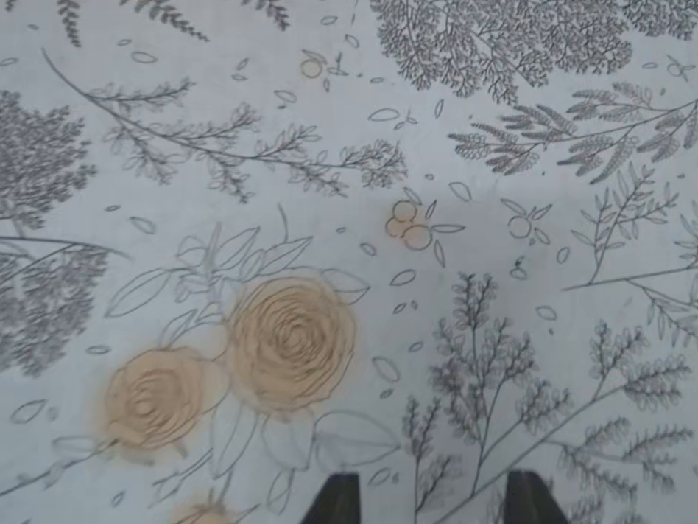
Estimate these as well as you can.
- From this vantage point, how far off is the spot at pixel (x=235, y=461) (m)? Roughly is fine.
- 0.16 meters.
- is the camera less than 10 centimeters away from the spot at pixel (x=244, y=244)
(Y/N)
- N.
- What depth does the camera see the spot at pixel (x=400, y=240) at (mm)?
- 169 millimeters.
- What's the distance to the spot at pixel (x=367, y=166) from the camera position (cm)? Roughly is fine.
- 18 centimeters.
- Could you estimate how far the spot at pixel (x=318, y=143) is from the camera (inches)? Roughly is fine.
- 7 inches.
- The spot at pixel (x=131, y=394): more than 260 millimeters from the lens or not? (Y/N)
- N.
